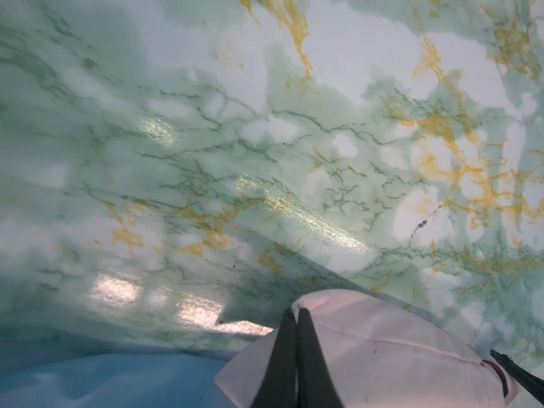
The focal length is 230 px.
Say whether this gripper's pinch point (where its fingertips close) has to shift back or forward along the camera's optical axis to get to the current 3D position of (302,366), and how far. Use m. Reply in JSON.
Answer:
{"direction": "back", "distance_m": 0.027}

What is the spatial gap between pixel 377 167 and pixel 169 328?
148mm

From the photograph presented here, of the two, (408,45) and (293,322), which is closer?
(293,322)

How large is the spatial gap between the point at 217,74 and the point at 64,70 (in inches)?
2.27

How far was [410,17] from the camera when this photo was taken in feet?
0.397

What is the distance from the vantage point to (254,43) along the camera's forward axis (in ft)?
0.350

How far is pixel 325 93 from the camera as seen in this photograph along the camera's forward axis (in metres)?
0.120

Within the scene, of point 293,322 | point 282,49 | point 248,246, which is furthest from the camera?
point 248,246

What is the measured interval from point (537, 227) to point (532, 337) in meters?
0.132

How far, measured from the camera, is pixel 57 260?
11.0cm

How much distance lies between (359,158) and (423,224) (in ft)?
0.244

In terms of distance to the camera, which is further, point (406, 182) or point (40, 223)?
point (406, 182)

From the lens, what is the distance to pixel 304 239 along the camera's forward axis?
13.8 cm

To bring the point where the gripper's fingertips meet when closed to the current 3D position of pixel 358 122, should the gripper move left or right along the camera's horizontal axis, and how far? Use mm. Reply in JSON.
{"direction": "right", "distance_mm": 43}

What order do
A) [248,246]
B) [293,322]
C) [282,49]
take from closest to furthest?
[293,322] < [282,49] < [248,246]

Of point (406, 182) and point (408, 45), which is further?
point (406, 182)

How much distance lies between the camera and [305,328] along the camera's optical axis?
3.33 inches

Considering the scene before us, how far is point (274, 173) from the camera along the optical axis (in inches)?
4.89

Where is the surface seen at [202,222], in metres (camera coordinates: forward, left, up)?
(0.121, 0.035, -0.008)

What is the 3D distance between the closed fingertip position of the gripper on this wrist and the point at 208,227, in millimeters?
59

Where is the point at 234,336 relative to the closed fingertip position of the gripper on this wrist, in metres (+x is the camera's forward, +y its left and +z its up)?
(0.044, 0.030, -0.028)

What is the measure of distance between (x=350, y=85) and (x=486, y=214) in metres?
0.160

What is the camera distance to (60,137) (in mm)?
100

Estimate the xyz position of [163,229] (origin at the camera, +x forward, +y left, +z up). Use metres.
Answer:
(0.118, 0.052, -0.011)

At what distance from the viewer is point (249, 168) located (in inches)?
4.74

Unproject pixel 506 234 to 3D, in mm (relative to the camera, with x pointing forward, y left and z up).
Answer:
(187, -210, -26)

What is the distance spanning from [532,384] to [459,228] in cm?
14.2
